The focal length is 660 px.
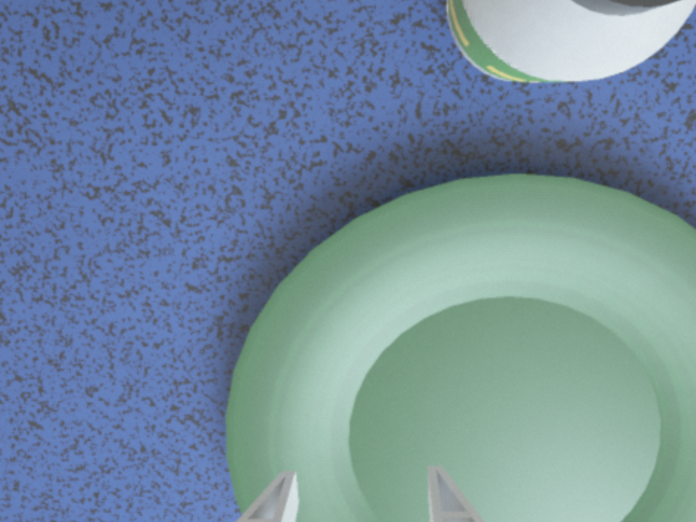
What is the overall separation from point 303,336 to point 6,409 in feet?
0.438

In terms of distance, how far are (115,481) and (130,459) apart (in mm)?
14

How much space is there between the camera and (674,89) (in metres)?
0.220

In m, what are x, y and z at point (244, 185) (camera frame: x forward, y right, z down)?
(0.247, -0.037, -0.027)

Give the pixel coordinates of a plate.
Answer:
(528, 401)

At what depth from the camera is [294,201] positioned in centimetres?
24.7

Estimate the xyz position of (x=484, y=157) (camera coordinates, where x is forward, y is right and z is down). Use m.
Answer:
(0.234, 0.049, -0.037)

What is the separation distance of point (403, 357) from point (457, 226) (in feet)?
0.190

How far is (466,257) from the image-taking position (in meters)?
0.234

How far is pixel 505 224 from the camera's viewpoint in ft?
0.745

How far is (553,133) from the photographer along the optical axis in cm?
22.9

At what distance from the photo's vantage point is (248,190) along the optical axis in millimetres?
248

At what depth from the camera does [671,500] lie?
0.827 feet

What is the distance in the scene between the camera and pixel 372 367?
0.256 meters
